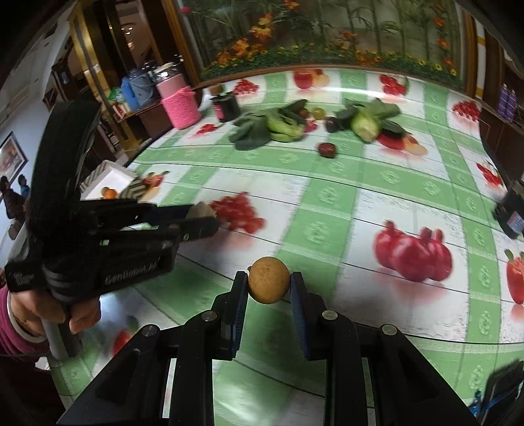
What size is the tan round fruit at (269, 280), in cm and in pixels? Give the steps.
Physical span ≈ 2.8 cm
Opposite edges: (268, 256), (270, 303)
Span in pixels = √((270 - 268)² + (303 - 256)²) = 47 px
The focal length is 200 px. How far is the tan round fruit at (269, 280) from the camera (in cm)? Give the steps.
Distance = focal length · physical span / span in pixels = 200 · 2.8 / 47 = 11.9 cm
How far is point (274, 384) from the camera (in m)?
0.112
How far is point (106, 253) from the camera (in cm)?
8.4
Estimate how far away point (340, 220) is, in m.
0.187
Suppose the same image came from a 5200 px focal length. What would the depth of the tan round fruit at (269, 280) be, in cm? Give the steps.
Distance = focal length · physical span / span in pixels = 5200 · 2.8 / 47 = 309.8 cm
